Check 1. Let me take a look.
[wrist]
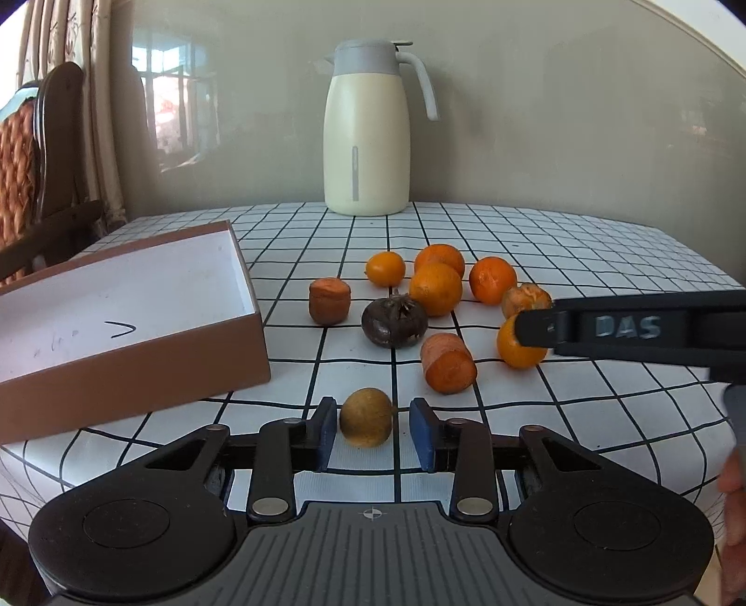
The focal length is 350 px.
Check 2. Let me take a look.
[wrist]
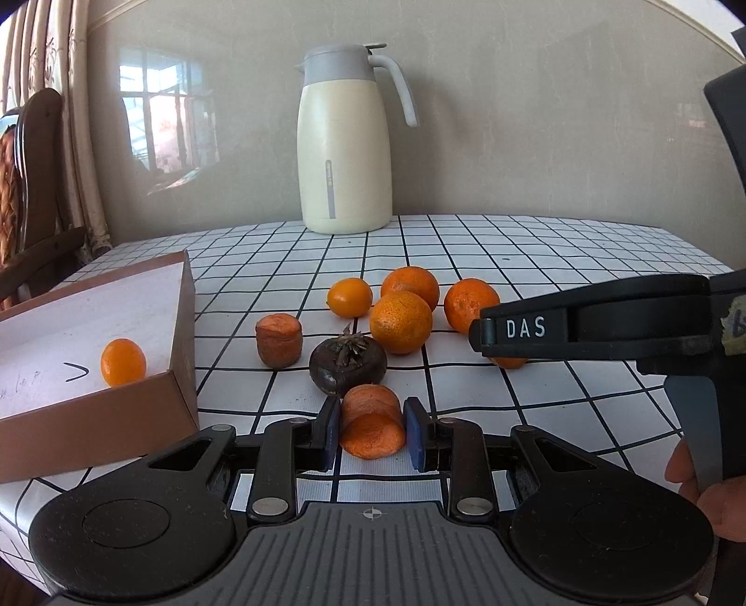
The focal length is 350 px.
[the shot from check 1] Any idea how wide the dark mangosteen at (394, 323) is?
roughly 4.2 centimetres
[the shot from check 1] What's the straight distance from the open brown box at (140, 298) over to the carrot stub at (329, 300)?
The distance is about 19.4 centimetres.
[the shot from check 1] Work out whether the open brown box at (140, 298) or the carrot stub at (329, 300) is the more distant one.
Probably the open brown box.
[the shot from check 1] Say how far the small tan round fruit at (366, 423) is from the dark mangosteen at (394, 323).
8.0 centimetres
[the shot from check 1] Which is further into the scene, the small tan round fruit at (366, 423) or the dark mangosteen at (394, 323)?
The dark mangosteen is deeper.
